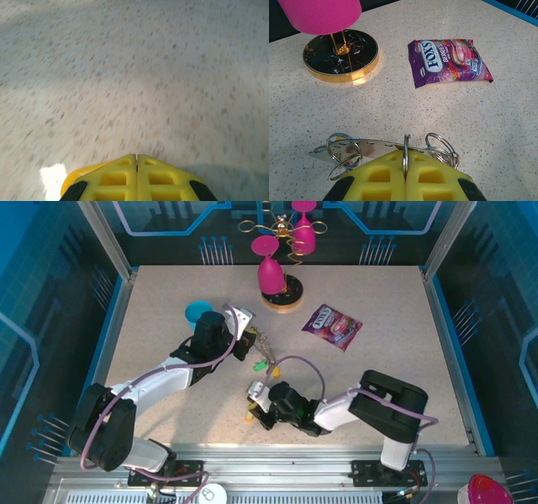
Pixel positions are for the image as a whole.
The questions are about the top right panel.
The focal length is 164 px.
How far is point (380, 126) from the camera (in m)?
0.273
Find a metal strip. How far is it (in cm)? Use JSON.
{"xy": [366, 147], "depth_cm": 11.3}
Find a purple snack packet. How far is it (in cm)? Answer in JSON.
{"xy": [448, 61], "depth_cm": 33.6}
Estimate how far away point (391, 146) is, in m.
0.099
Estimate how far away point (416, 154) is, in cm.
8.5
